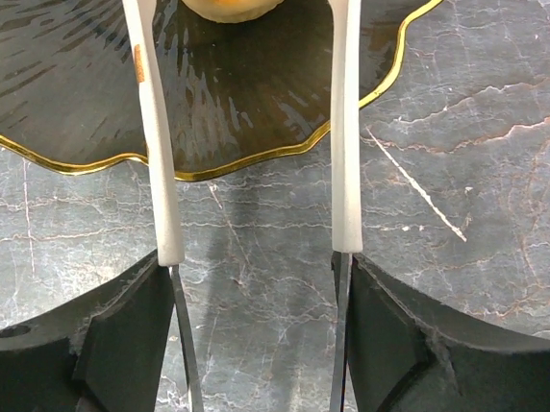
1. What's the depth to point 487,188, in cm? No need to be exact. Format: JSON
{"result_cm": 20}
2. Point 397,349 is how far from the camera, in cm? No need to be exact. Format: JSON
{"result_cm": 8}
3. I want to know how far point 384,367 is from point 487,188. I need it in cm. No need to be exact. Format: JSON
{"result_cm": 13}
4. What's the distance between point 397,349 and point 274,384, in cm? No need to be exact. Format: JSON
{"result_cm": 11}
